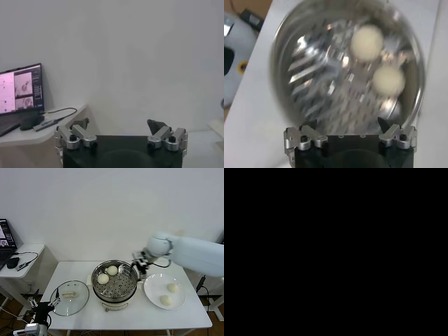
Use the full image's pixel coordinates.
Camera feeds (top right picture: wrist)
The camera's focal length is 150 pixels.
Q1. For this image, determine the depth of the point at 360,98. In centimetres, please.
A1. Its depth is about 33.7 cm.

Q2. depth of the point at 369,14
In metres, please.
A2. 0.333 m.

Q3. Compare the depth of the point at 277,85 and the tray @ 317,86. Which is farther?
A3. Farther: the tray @ 317,86

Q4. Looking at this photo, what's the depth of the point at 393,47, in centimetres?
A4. It's 35.7 cm away.

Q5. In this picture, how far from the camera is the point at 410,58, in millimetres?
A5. Maybe 331 mm.

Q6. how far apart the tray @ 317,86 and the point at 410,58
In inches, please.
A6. It comes to 8.5 in.

